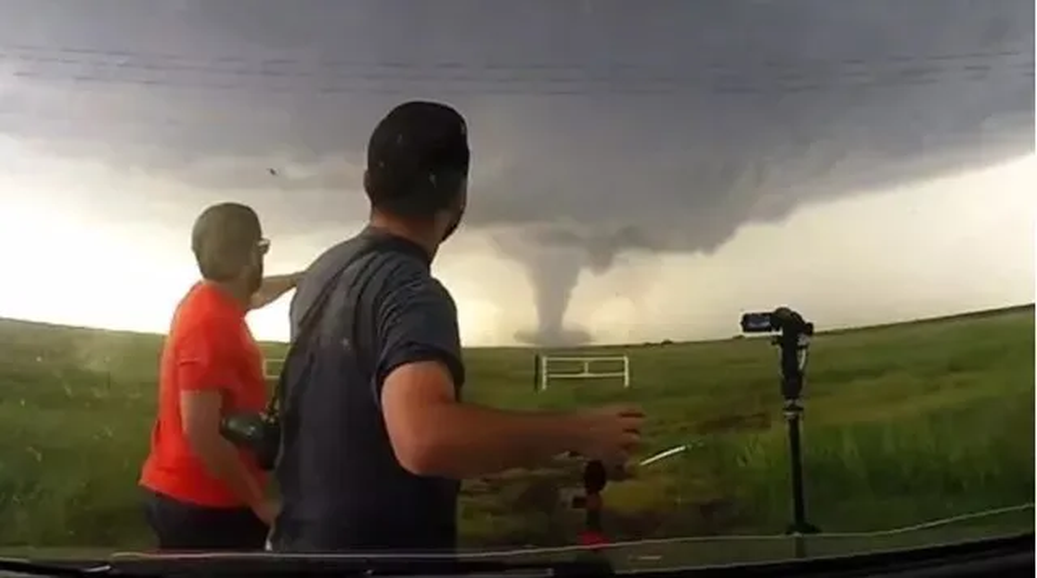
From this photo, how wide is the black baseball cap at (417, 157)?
0.19 m.

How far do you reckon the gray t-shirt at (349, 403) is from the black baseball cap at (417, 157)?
0.48 m.

